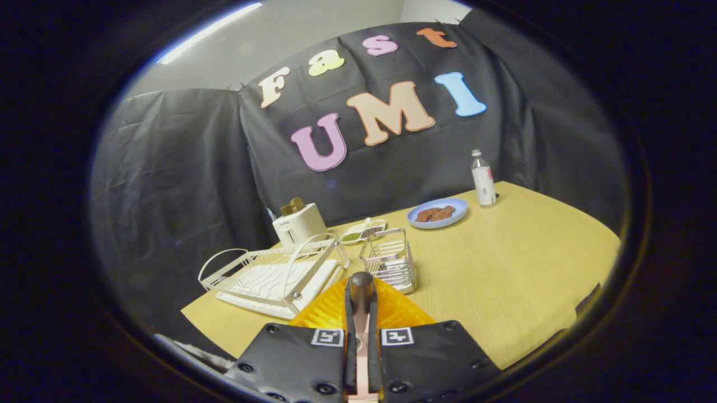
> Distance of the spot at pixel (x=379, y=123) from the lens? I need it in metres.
That's 0.793 metres.
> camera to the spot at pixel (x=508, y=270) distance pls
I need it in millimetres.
Maybe 221 millimetres.
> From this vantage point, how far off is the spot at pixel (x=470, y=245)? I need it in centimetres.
That's 34.5 centimetres.
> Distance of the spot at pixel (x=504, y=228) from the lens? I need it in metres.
0.345 metres from the camera.
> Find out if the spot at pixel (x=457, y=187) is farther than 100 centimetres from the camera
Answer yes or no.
No.
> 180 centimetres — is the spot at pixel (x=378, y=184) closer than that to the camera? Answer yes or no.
Yes.
